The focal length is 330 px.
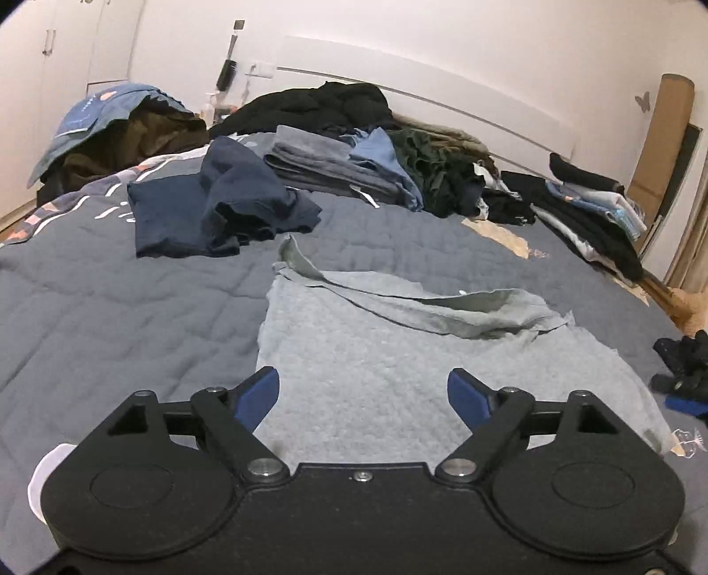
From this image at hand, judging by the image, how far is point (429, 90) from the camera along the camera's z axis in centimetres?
142.5

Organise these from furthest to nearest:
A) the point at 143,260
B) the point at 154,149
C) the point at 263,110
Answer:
the point at 263,110
the point at 154,149
the point at 143,260

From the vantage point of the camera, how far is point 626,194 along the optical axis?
154.4cm

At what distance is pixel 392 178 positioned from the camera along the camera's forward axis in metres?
0.720

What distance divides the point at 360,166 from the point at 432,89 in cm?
108.3

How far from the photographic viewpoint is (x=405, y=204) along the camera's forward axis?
745 millimetres

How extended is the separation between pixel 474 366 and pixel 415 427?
0.379 feet

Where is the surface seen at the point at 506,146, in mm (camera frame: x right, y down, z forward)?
(771, -776, 1540)

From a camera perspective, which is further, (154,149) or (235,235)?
(154,149)

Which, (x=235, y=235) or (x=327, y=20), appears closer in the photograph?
(x=235, y=235)

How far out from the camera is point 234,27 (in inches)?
51.87

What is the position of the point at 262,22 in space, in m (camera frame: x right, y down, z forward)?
(-0.555, -1.475, 1.307)

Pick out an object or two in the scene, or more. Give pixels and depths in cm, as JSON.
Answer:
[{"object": "bed", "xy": [111, 301], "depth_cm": 26.1}]

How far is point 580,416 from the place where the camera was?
0.076 meters

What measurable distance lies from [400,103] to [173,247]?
1483 mm

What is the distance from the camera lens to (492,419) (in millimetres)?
79

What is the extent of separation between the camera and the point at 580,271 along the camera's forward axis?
0.760 metres

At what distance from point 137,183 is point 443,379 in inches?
22.70
